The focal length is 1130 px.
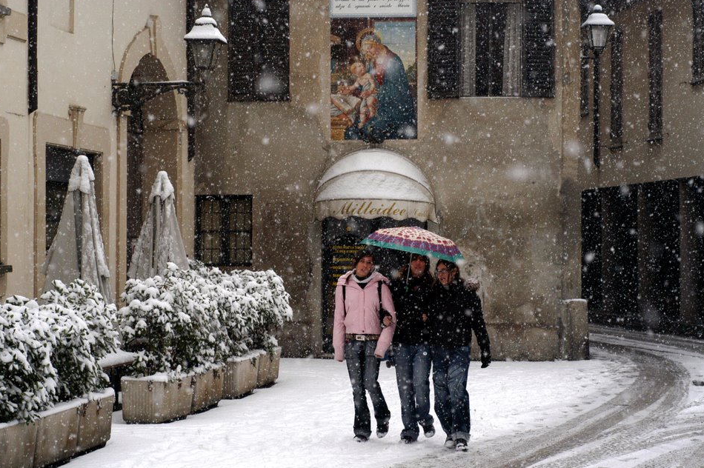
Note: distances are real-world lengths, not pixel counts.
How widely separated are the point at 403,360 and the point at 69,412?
9.61 feet

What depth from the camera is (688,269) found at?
86.1 feet

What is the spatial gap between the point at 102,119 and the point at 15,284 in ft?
11.0

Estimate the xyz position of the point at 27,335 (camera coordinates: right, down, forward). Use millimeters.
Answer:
(-2390, 744, 8318)

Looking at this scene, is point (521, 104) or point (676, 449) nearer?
point (676, 449)

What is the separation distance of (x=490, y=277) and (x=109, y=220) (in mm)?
6874

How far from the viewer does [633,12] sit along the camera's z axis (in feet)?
93.9

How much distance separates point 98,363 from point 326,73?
423 inches

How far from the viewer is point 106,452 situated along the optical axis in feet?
31.0

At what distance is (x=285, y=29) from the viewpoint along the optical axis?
1972 cm

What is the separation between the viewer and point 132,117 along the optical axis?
18226 mm

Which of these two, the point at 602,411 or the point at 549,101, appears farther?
the point at 549,101

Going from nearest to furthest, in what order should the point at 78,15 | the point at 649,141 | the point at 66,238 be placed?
the point at 66,238 < the point at 78,15 < the point at 649,141

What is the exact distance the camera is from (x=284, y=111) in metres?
19.7

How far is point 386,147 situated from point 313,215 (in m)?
1.71

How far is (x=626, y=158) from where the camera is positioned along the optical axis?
2897 cm

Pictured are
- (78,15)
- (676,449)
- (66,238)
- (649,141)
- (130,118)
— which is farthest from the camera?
(649,141)

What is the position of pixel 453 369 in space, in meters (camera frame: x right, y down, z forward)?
(0.87, 1.16, 9.71)

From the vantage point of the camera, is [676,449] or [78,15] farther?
[78,15]

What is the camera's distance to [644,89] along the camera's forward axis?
91.2ft

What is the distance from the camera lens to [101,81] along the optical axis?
51.0 feet

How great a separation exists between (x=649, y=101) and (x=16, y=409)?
2213 cm

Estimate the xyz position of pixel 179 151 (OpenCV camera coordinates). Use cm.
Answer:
(-290, -139, 1904)
